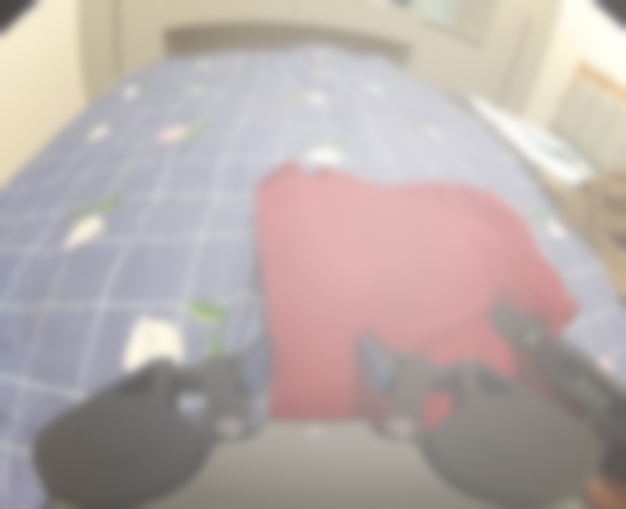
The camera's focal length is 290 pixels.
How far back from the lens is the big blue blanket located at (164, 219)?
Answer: 24.2 cm.
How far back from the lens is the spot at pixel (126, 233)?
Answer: 22.3 cm.
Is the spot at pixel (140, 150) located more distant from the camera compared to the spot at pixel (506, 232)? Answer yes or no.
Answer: Yes.
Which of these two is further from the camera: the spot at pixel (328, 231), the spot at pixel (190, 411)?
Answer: The spot at pixel (328, 231).
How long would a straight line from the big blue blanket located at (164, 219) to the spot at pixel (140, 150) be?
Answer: 17.1 cm.
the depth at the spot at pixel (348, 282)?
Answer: 16.7 cm.
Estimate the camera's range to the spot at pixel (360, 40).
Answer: 126.2 cm.
